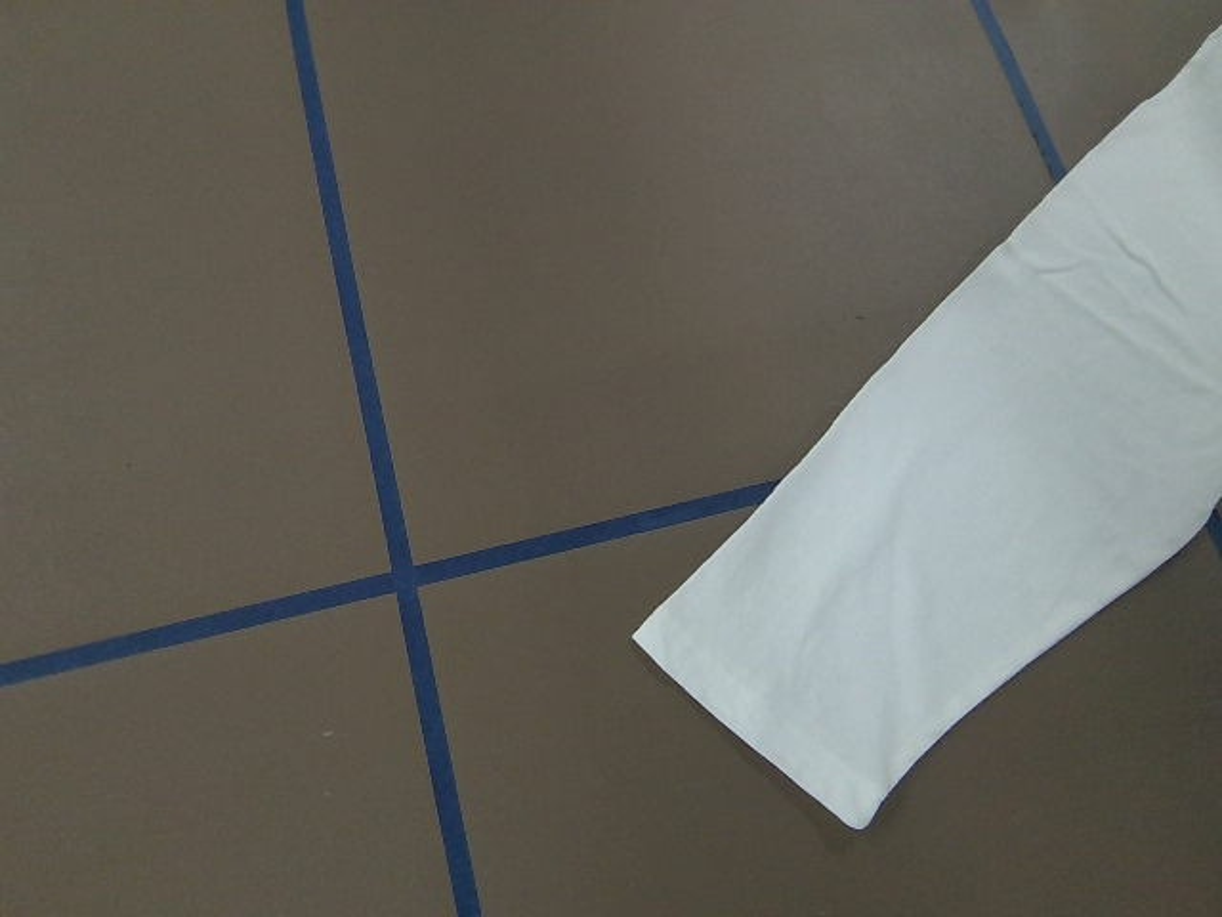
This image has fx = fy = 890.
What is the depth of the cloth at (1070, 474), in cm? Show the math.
Physical size: about 16.6 cm
Edge pixels: (920, 329), (1162, 563)
Apparent size = sqrt((1162 - 920)^2 + (563 - 329)^2) = 337 px
Distance = focal length * physical size / apparent size = 890 * 16.6 / 337 = 43.8 cm
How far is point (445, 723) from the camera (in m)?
0.398
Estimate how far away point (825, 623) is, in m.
0.420
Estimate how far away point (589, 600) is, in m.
0.417
